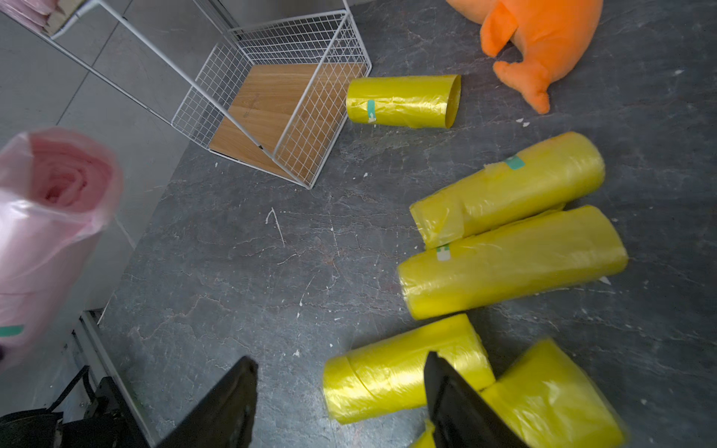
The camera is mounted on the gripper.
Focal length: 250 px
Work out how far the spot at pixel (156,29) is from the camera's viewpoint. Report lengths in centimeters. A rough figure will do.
The camera is 55 cm from the spot at pixel (156,29).
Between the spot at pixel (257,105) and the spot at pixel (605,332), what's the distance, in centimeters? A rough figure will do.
approx 54 cm
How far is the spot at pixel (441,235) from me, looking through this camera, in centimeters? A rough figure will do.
Depth: 20 cm.
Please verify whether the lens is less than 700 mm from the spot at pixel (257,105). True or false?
True
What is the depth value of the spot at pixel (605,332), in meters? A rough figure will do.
Roughly 0.18 m.
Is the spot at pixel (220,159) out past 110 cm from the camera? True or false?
False
